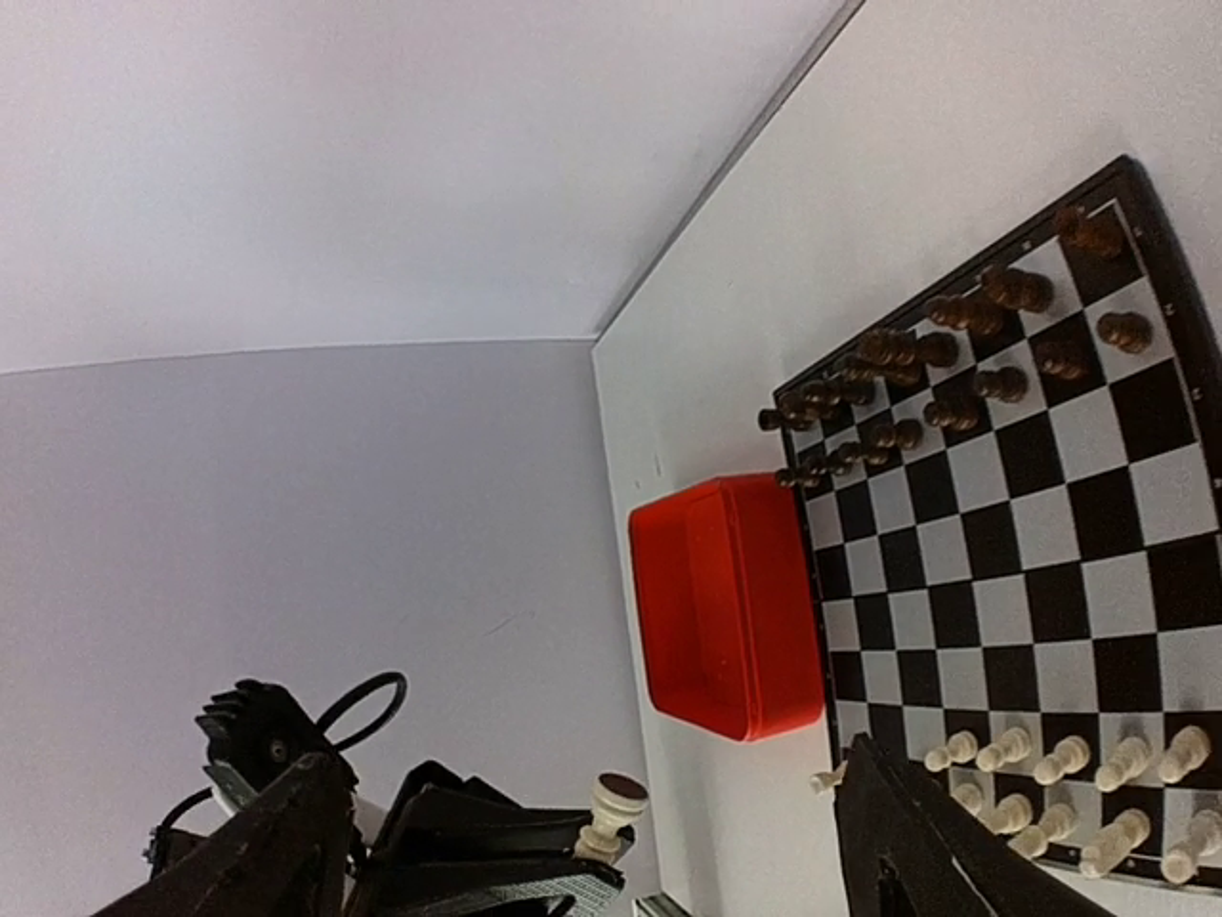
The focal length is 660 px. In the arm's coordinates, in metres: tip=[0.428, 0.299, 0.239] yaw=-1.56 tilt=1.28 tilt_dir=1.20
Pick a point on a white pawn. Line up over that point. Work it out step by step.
White pawn: at (1131, 759)
Spot straight below the gripper: (1195, 579)
Gap right in the image ≈ -0.008 m
Gap up in the image ≈ -0.073 m
Image right, in the arm's axes = (cos(yaw), sin(yaw)) = (cos(-1.56), sin(-1.56)) = (0.011, -1.000)
Image up, in the arm's axes = (-sin(yaw), cos(yaw)) = (1.000, 0.011)
Move = gap right · image right + gap up · image up = -0.008 · (0.011, -1.000) + (-0.073) · (1.000, 0.011) = (-0.073, 0.007) m
Target = tip + move = (0.428, 0.299) + (-0.073, 0.007) = (0.355, 0.306) m
Length of the move = √((-0.073)² + 0.007²) = 0.073 m
Lined up to begin with (within 0.02 m)? 0.073 ≥ 0.02, so no
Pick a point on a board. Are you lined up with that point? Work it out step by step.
Board: at (1016, 574)
Spot straight below the gripper: (1195, 579)
Gap right in the image ≈ -0.086 m
Gap up in the image ≈ -0.016 m
Image right, in the arm's axes = (cos(yaw), sin(yaw)) = (cos(-1.56), sin(-1.56)) = (0.011, -1.000)
Image up, in the arm's axes = (-sin(yaw), cos(yaw)) = (1.000, 0.011)
Move = gap right · image right + gap up · image up = -0.086 · (0.011, -1.000) + (-0.016) · (1.000, 0.011) = (-0.017, 0.086) m
Target = tip + move = (0.428, 0.299) + (-0.017, 0.086) = (0.411, 0.385) m
Length of the move = √((-0.017)² + 0.086²) = 0.088 m
Lined up (within 0.02 m)? 0.088 ≥ 0.02, so no
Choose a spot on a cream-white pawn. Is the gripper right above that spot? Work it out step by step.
Cream-white pawn: at (1104, 860)
Spot straight below the gripper: (1195, 579)
Gap right in the image ≈ 0.005 m, ignoring height (the point only appears left of the landing spot because of the viewpoint)
Gap up in the image ≈ -0.103 m
Image right, in the arm's axes = (cos(yaw), sin(yaw)) = (cos(-1.56), sin(-1.56)) = (0.011, -1.000)
Image up, in the arm's axes = (-sin(yaw), cos(yaw)) = (1.000, 0.011)
Move = gap right · image right + gap up · image up = 0.005 · (0.011, -1.000) + (-0.103) · (1.000, 0.011) = (-0.103, -0.006) m
Target = tip + move = (0.428, 0.299) + (-0.103, -0.006) = (0.325, 0.293) m
Length of the move = √((-0.103)² + (-0.006)²) = 0.103 m
Lined up (within 0.02 m)? 0.103 ≥ 0.02, so no
